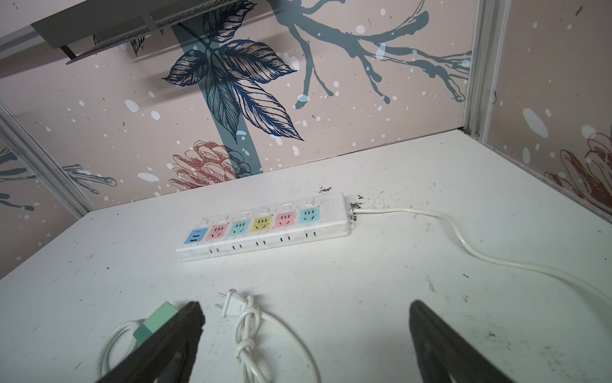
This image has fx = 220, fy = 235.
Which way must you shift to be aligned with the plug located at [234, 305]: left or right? left
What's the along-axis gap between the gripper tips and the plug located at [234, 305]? ~114 millimeters
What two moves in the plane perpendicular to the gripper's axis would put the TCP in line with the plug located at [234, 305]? left 84 millimeters, down 151 millimeters
